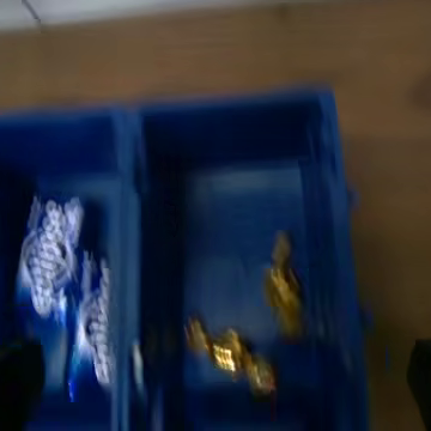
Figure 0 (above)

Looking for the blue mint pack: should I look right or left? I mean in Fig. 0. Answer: left
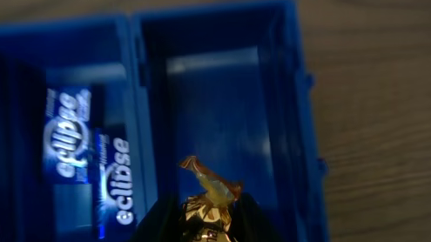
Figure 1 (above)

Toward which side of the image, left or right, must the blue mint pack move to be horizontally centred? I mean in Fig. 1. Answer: right
